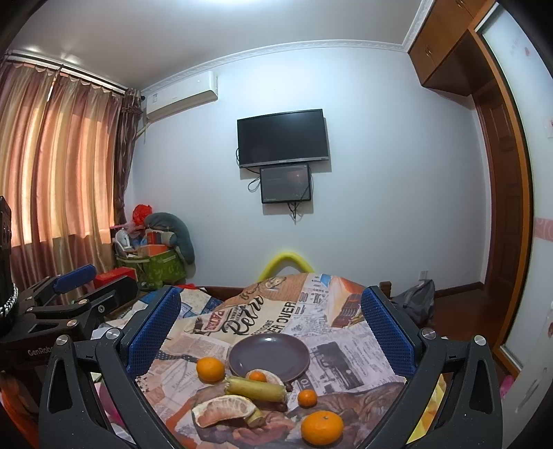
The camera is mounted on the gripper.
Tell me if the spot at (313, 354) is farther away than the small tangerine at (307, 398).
yes
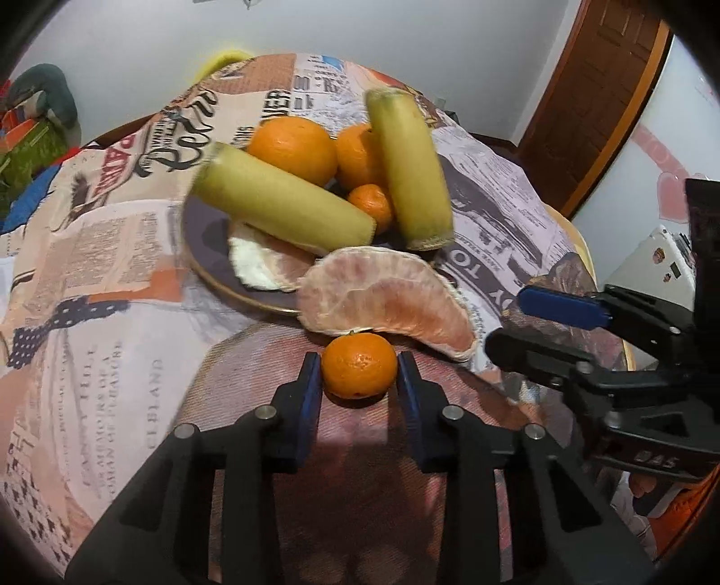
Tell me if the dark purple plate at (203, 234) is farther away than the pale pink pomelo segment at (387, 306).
yes
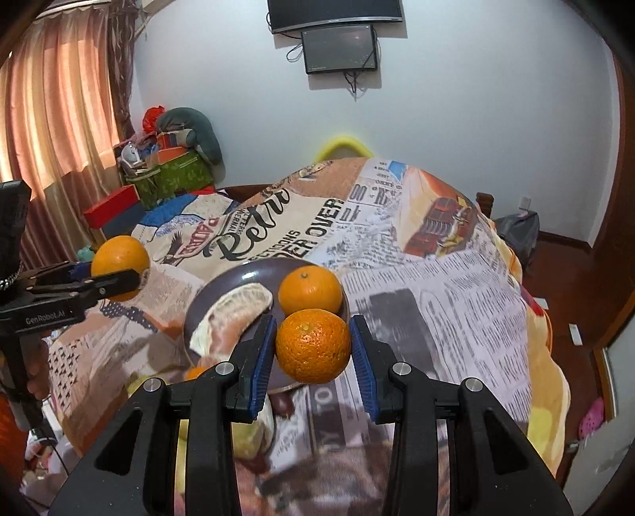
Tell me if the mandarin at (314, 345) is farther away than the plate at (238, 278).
no
